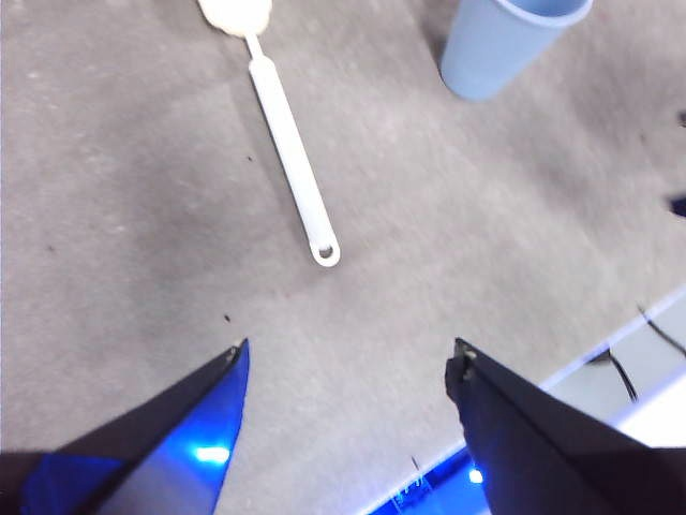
> pointing at the cup located at (504, 44): required horizontal and vertical move
Measure in mm.
104 mm right / 91 mm up
> how far do my fingers have to go to hit the brush located at (291, 150), each way
Measure in mm.
46 mm left / 19 mm up / 261 mm forward
> Would the cup located at (504, 44) remain out ahead of the end effector after it moves 100 mm forward?
yes
